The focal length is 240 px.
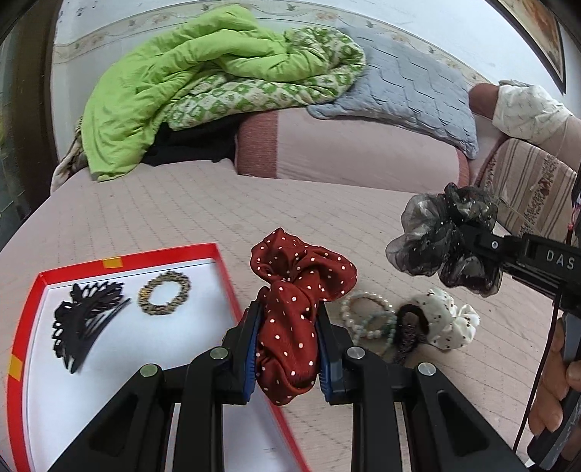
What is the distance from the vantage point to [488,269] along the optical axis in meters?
0.129

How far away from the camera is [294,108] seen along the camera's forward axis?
0.547m

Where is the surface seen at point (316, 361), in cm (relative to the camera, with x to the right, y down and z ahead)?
(1.1, 5.0, 8.4)

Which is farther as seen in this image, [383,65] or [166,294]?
[383,65]

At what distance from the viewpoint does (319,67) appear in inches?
19.04

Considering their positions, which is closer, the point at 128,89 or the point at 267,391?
the point at 267,391

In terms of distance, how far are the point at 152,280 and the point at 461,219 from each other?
0.304 m

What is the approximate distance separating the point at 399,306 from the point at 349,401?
23.3 cm

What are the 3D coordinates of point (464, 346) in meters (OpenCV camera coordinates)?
(0.221, 0.135, 0.210)

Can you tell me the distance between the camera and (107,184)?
0.414 metres

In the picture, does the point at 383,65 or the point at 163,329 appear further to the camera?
the point at 383,65

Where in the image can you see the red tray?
[24,335]

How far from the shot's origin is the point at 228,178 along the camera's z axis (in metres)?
0.517

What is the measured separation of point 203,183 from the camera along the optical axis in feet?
1.530

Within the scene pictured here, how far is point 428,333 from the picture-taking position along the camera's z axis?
0.213m

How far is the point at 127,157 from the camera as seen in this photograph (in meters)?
0.441

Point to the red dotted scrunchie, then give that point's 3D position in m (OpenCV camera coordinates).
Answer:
(298, 297), at (0.004, 0.027, 0.099)

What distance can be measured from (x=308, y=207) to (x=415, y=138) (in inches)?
18.05

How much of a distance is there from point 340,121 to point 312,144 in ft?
0.342

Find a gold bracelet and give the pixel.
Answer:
(163, 293)

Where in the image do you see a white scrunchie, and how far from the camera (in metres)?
(447,318), 0.199 metres
